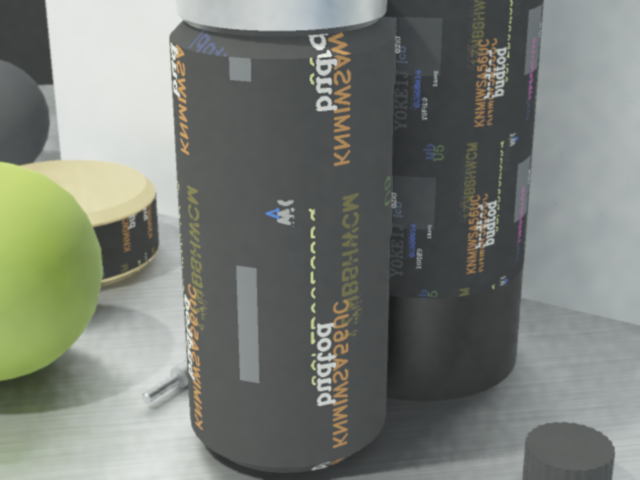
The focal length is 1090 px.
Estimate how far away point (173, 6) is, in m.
0.506
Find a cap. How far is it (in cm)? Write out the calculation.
Position in the image: (567, 453)
Edge pixels: (524, 451), (614, 451)
Span in the image = 614 − 524 = 90 px
Physical span ≈ 2.7 cm
Depth = focal length × physical span / span in the image = 1090 × 2.7 / 90 = 32.7 cm
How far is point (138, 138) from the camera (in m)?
0.545
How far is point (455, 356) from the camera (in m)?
0.378
